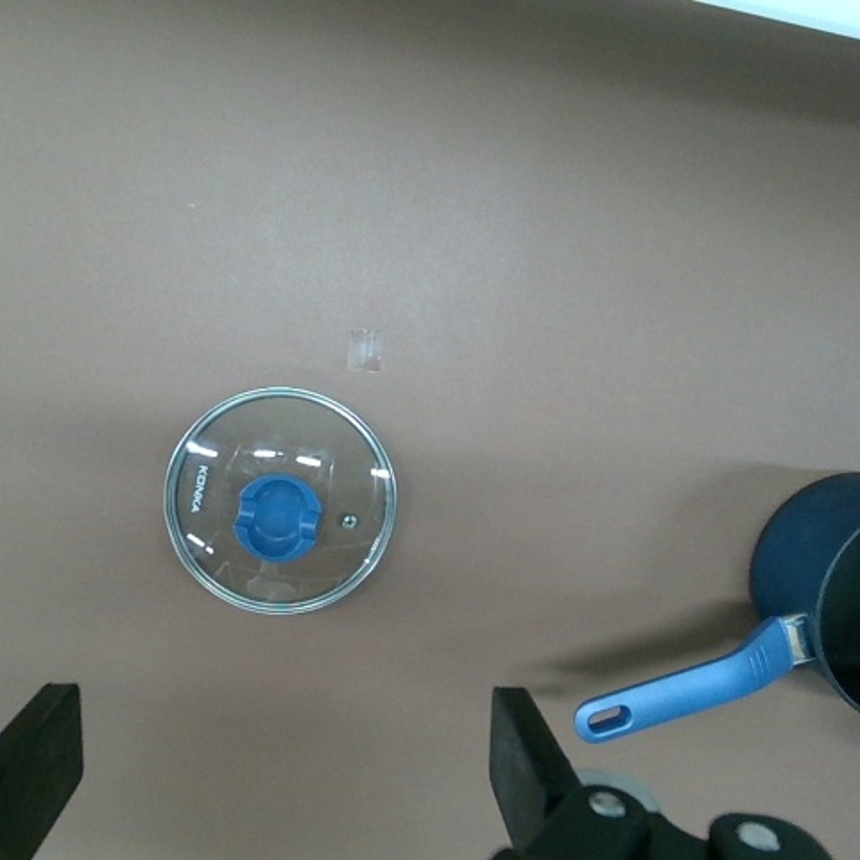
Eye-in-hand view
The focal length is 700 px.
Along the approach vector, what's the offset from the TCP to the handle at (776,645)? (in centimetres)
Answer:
28.7 cm in the pointing direction.
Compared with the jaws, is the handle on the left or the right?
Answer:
Should be right.
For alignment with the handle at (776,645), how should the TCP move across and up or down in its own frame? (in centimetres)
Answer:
Go 30.5 cm to the right and 10.2 cm down.
